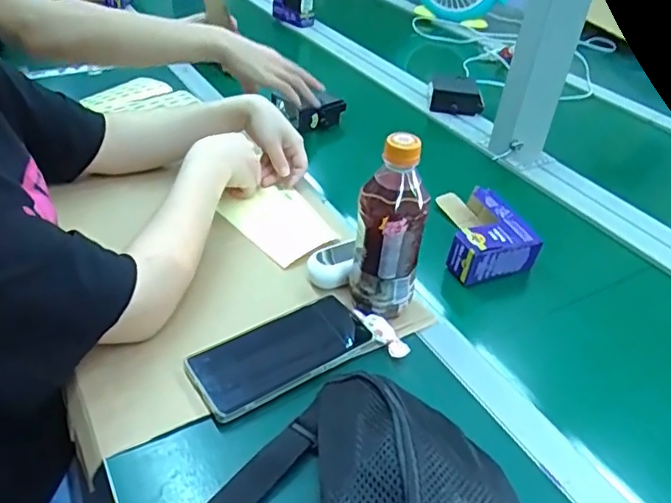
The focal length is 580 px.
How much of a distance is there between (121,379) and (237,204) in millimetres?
287

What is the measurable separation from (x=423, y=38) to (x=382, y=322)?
3.454ft

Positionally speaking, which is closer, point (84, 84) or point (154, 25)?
point (154, 25)

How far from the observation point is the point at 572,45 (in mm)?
804

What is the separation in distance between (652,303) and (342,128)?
0.536m

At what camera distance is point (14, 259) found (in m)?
0.407

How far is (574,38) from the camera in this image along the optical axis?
79.6 centimetres

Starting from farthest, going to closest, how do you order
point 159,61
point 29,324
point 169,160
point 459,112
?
1. point 459,112
2. point 159,61
3. point 169,160
4. point 29,324

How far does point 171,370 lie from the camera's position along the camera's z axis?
53.4 centimetres

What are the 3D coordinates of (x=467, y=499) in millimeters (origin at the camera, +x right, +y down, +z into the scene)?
(82, 154, 368)

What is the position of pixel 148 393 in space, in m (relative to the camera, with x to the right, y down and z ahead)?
(-0.163, 0.124, 0.509)

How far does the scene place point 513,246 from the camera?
0.638 m

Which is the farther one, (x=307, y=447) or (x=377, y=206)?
(x=377, y=206)

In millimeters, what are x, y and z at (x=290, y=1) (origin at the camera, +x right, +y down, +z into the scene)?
(-106, -589, 1336)

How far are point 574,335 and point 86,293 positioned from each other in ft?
2.455

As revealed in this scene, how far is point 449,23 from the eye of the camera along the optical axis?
4.617 ft

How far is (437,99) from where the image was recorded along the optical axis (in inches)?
39.26

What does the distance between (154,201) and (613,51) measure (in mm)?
1137

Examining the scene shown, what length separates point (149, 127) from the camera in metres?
0.741

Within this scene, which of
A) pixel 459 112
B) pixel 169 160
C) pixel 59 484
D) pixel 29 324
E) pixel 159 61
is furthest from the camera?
pixel 459 112

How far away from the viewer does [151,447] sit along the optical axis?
457mm

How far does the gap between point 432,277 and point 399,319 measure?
4.44 inches

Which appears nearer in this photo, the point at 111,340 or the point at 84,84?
the point at 111,340
